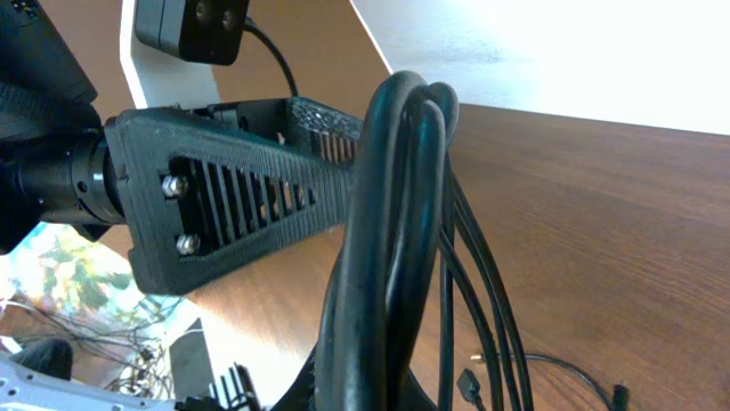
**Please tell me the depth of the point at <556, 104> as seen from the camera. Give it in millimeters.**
687 millimeters.

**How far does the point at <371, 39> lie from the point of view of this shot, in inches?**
Roughly 39.7 inches from the viewpoint.

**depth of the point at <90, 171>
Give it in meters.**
It's 0.175 meters away.

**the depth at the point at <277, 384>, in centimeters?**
It's 61.6 centimeters away.

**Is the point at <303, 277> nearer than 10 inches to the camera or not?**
no

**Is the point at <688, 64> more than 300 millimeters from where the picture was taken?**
yes

